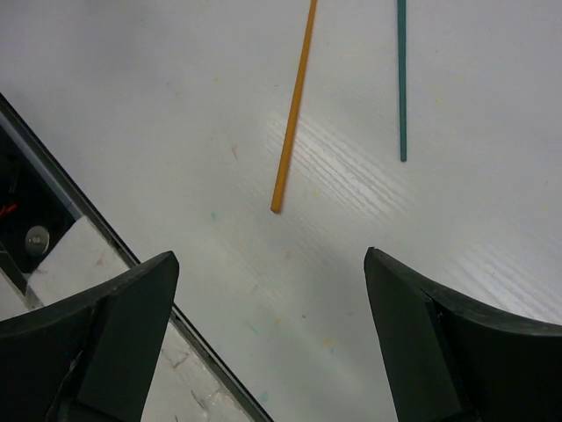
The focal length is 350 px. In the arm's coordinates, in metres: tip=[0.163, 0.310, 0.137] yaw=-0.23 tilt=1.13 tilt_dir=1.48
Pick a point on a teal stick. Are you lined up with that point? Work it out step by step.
Teal stick: at (402, 68)
Where the gripper would land if it went straight down: (320, 274)
Offset right in the picture ≈ 0.070 m
Offset up in the picture ≈ 0.149 m
Picture right, in the arm's axes = (cos(yaw), sin(yaw)) = (cos(-0.23), sin(-0.23)) = (0.974, -0.228)
Picture up, in the arm's axes = (-sin(yaw), cos(yaw)) = (0.228, 0.974)
Move = offset right · picture right + offset up · picture up = 0.070 · (0.974, -0.228) + 0.149 · (0.228, 0.974) = (0.102, 0.129) m
Target = tip + move = (0.163, 0.310) + (0.102, 0.129) = (0.265, 0.439) m
Distance to move = √(0.102² + 0.129²) = 0.164 m
Lined up (within 0.02 m)? 0.164 ≥ 0.02, so no
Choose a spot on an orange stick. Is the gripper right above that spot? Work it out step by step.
Orange stick: at (297, 94)
Where the gripper would land if it went straight down: (320, 274)
Offset right in the picture ≈ -0.012 m
Offset up in the picture ≈ 0.142 m
Picture right, in the arm's axes = (cos(yaw), sin(yaw)) = (cos(-0.23), sin(-0.23)) = (0.974, -0.228)
Picture up, in the arm's axes = (-sin(yaw), cos(yaw)) = (0.228, 0.974)
Move = offset right · picture right + offset up · picture up = -0.012 · (0.974, -0.228) + 0.142 · (0.228, 0.974) = (0.021, 0.141) m
Target = tip + move = (0.163, 0.310) + (0.021, 0.141) = (0.184, 0.451) m
Distance to move = √(0.021² + 0.141²) = 0.143 m
Lined up (within 0.02 m)? 0.143 ≥ 0.02, so no
